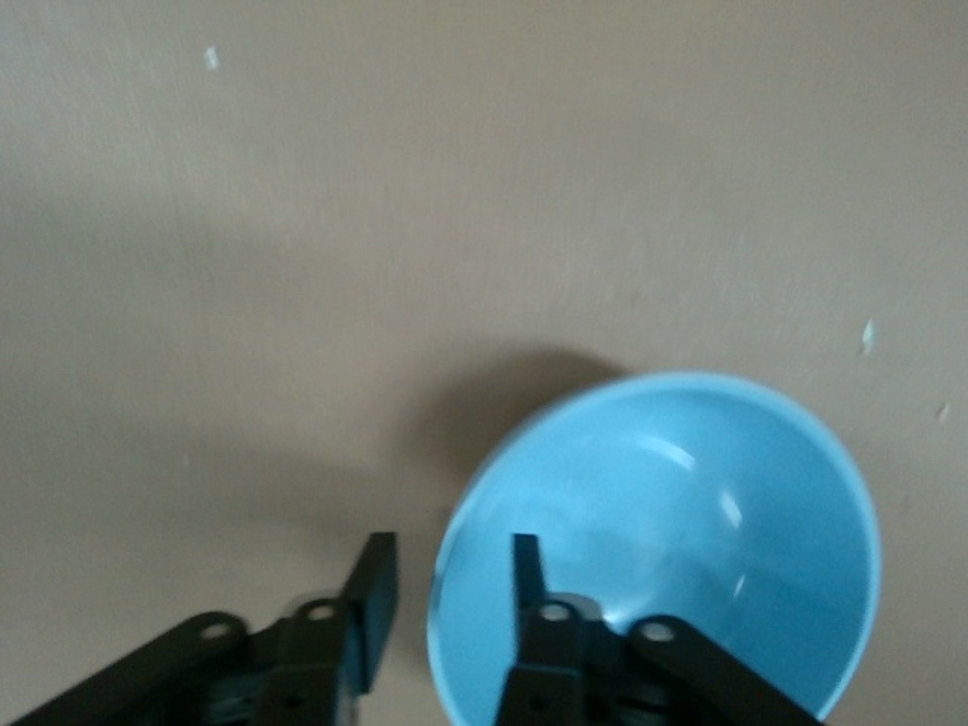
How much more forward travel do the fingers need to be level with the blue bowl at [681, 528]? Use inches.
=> 1.5 in
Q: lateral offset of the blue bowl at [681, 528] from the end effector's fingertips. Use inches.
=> 3.0 in to the right
